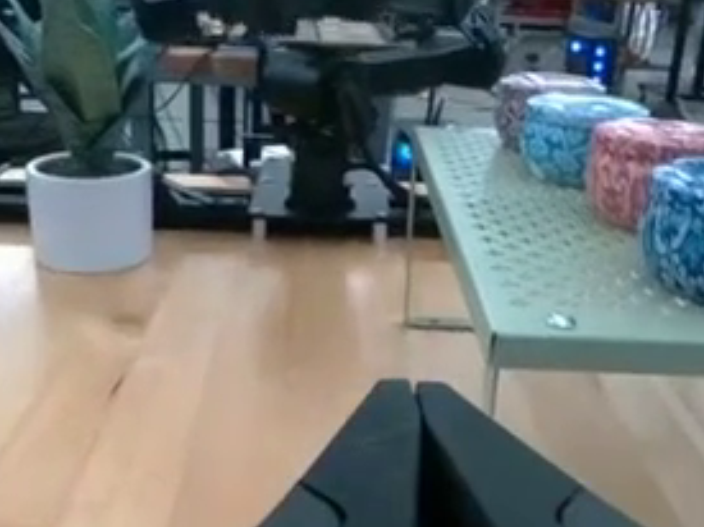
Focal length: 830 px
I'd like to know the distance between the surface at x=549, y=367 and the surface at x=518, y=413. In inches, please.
It comes to 9.0 inches.

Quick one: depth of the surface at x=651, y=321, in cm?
Maybe 26.0 centimeters.

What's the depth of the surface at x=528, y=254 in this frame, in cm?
31.6 centimeters.

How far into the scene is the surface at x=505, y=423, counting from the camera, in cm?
It's about 46.0 centimeters away.

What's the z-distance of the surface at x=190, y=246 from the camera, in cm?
Looks like 69.7 centimeters.

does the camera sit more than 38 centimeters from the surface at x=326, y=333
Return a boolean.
true

